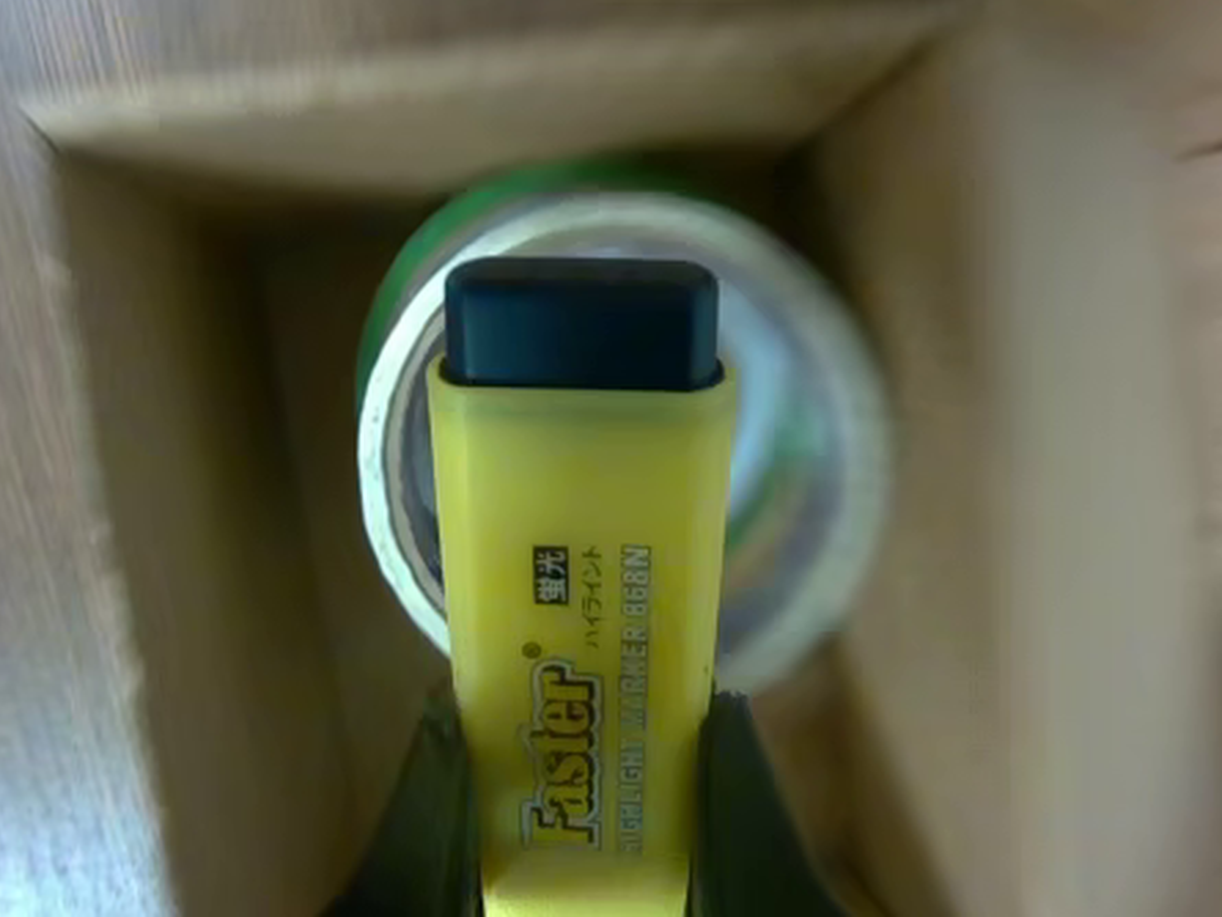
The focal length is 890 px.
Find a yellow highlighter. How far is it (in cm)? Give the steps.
Pixel: (578, 380)
Endpoints: (446, 587), (718, 587)
Apparent span = 718 - 446 = 272 px
True span ≈ 2.4 cm
Distance = focal length × true span / apparent span = 890 × 2.4 / 272 = 7.9 cm
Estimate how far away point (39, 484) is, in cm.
21.6
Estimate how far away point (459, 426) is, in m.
0.073
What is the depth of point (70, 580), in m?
0.218
